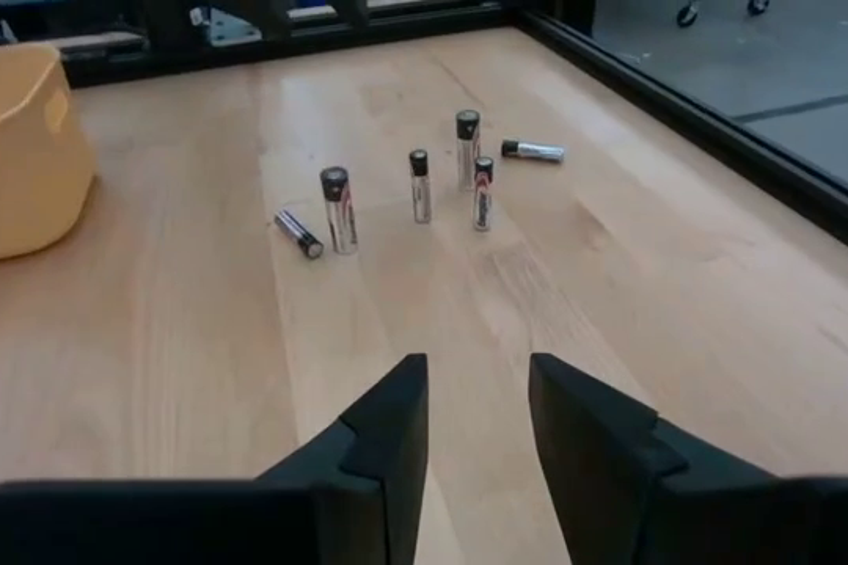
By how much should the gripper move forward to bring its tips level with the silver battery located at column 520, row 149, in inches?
10in
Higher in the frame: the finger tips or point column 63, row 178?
point column 63, row 178
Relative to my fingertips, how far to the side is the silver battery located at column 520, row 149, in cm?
5cm right
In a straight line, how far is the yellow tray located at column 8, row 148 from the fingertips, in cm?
28cm
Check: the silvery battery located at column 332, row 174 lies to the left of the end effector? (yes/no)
yes
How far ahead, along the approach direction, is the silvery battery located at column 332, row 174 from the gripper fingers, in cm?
16cm
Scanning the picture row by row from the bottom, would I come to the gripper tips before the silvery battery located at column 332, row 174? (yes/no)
yes
